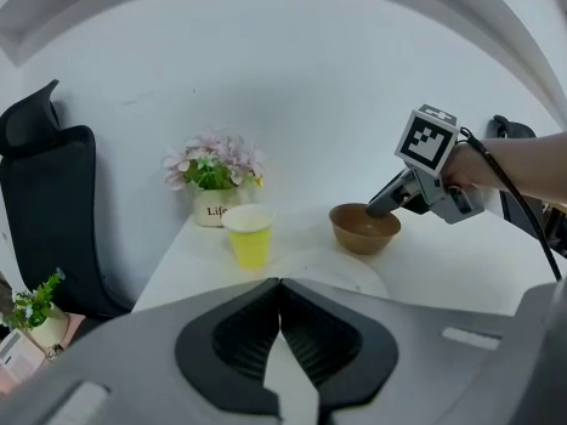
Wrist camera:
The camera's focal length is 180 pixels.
**Question:** To grasp the yellow cup, what opening width is needed? Measure in centimeters. Roughly is fine.
**Answer:** 5 cm

**Question:** Looking at this picture, how long is the yellow cup?
(A) 7 cm
(B) 14 cm
(C) 10 cm
(D) 5 cm
**Answer:** C

**Question:** Tell me the distance from the camera to the yellow cup.
(A) 46 cm
(B) 27 cm
(C) 81 cm
(D) 15 cm
**Answer:** B

